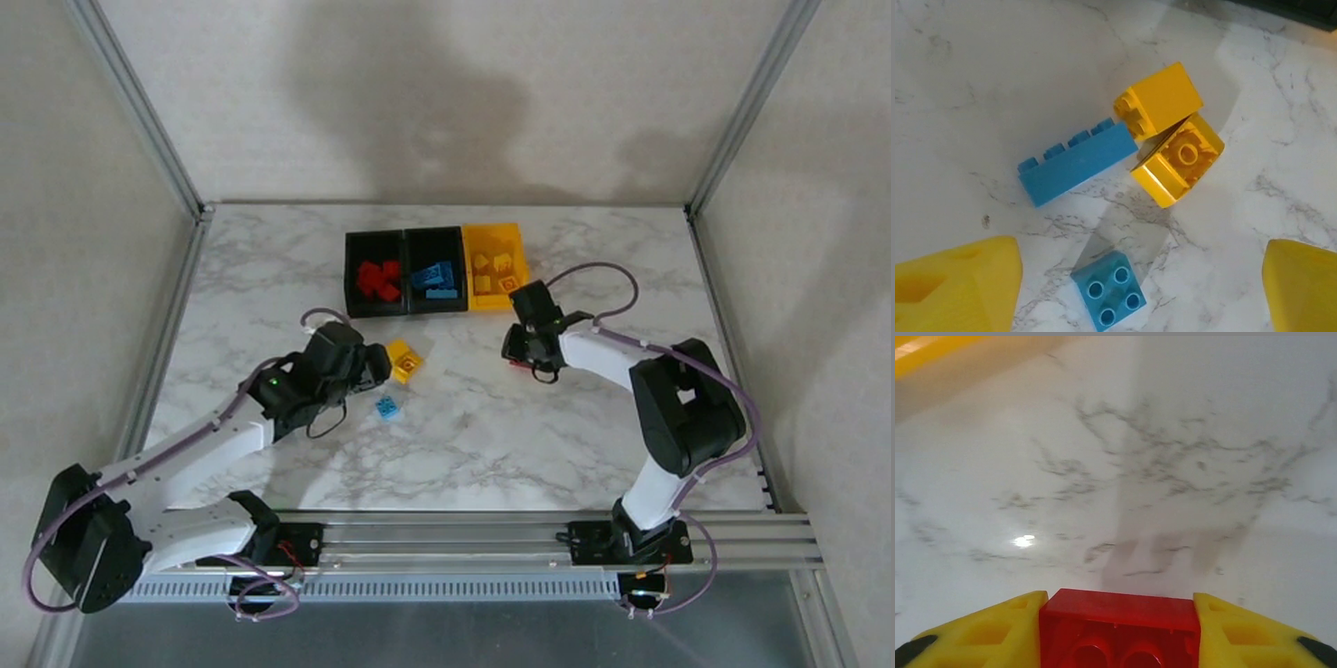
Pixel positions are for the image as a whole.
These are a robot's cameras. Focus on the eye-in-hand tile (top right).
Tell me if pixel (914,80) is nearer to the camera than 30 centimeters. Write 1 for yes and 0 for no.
1
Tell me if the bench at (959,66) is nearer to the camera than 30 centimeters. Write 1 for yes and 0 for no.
1
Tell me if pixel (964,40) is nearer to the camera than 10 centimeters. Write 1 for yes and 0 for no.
0
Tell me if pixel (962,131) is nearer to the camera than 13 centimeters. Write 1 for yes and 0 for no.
0
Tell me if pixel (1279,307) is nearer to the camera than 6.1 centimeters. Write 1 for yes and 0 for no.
0
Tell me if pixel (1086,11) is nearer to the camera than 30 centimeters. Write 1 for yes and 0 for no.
1
